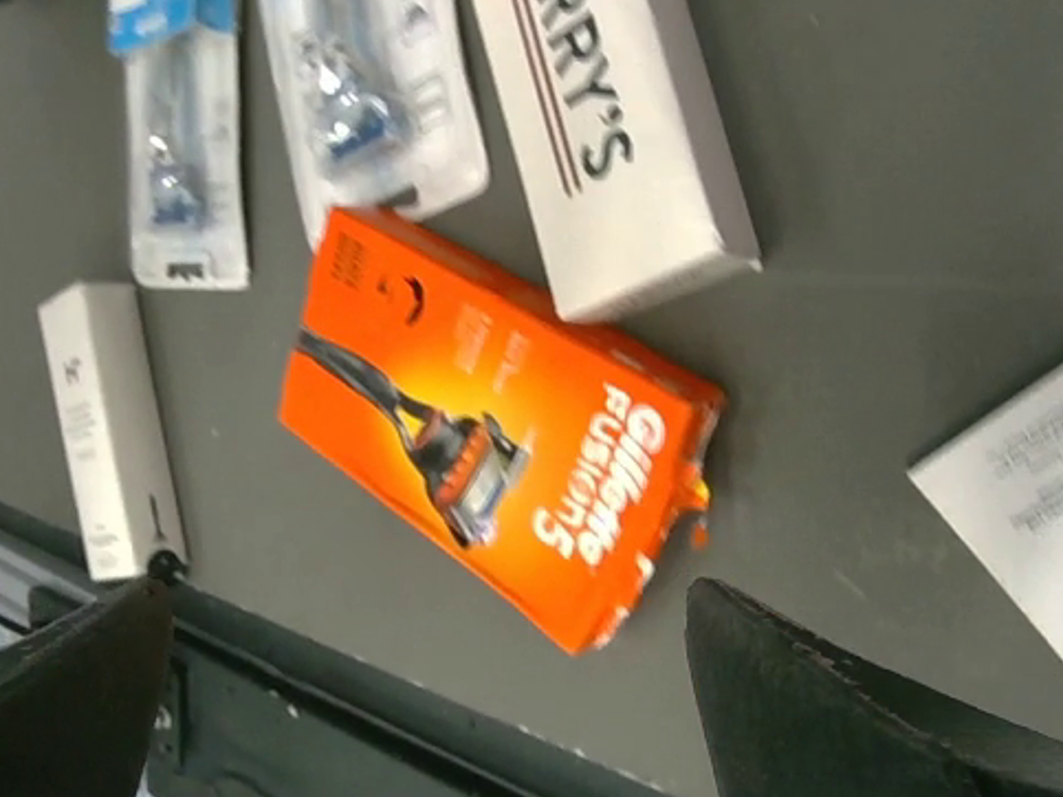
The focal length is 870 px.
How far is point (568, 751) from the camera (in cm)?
34.9
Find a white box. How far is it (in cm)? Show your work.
Pixel: (641, 223)
Endpoints: (511, 137), (709, 82)
Span in the image = sqrt((709 - 511)^2 + (137 - 82)^2) = 205 px
True span ≈ 6.1 cm
Distance from the camera = focal length * true span / span in the image = 870 * 6.1 / 205 = 25.9 cm
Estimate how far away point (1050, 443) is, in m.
0.19
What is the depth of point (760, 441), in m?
0.27
